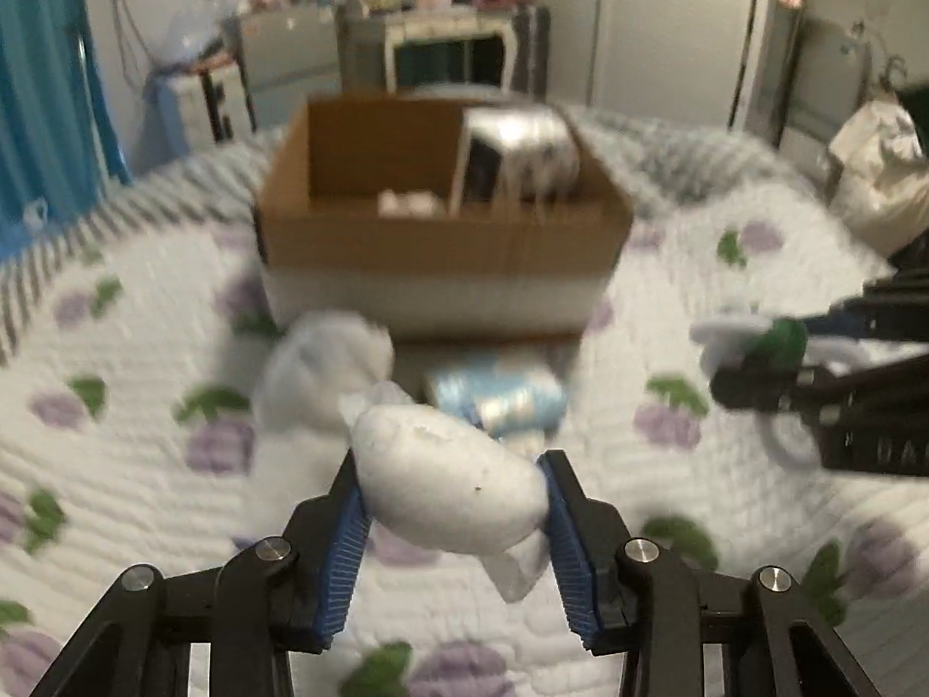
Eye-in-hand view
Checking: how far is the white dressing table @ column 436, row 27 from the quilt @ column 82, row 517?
My estimate is 211.9 cm.
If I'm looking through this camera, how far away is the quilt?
About 18.9 cm.
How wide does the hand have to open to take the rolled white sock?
3.1 cm, roughly.
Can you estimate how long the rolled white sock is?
Best guess, 4.8 cm.
